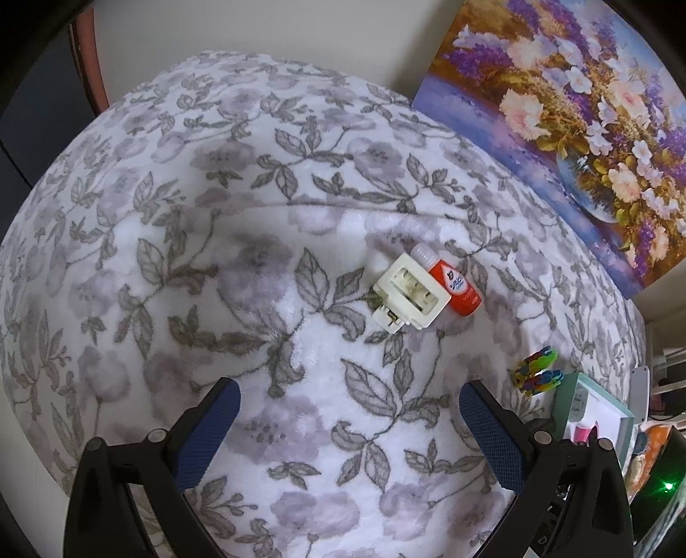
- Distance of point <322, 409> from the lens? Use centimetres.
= 17.5
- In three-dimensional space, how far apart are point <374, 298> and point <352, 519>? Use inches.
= 7.0
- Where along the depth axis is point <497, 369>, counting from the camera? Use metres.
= 0.211
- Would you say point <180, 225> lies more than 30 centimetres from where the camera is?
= no
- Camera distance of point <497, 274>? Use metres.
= 0.237
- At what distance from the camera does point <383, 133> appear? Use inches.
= 10.9
